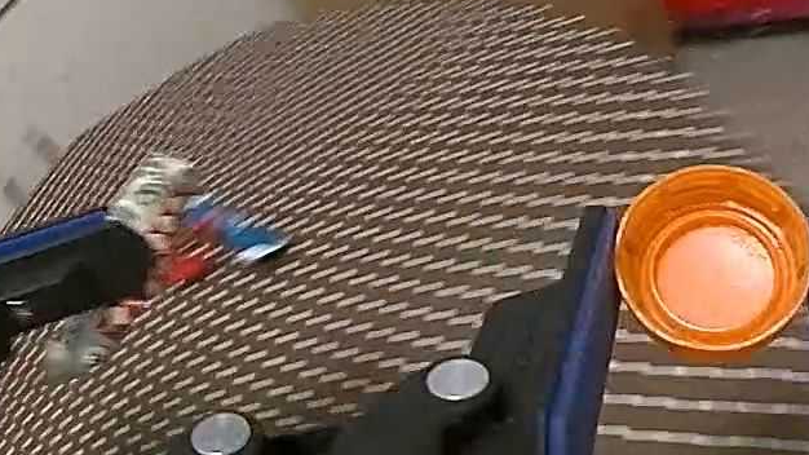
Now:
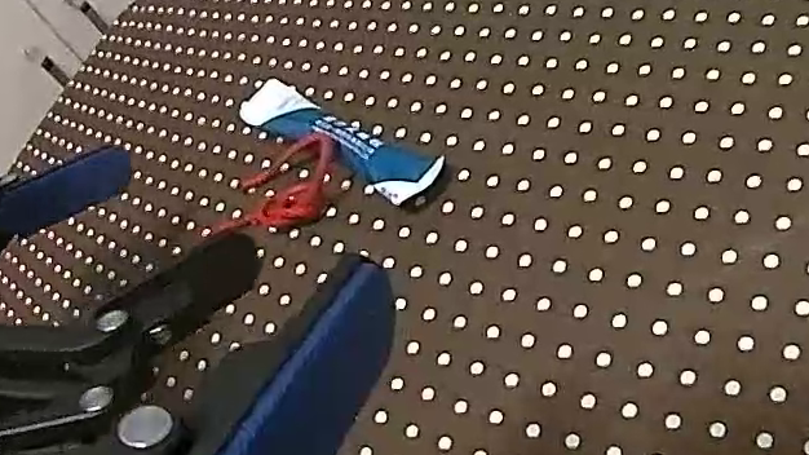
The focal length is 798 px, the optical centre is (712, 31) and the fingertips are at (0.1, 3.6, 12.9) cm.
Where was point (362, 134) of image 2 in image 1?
[238, 215]
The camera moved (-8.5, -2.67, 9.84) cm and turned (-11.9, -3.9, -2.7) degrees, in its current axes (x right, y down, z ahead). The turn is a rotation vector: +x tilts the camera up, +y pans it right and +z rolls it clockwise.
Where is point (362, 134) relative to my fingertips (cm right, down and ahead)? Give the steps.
Same point in image 1: (238, 215)
Lens distortion: too large to triangulate
Depth ~ 25.2 cm
Right of the camera ~ -12.0 cm
Down from the camera ~ 3.5 cm
From the fingertips = (right, down, depth) - fingertips = (-12.0, 3.5, 25.2) - (0.1, 3.6, 12.9) = (-12.1, -0.1, 12.3) cm
Is that point where the fingertips would close? no
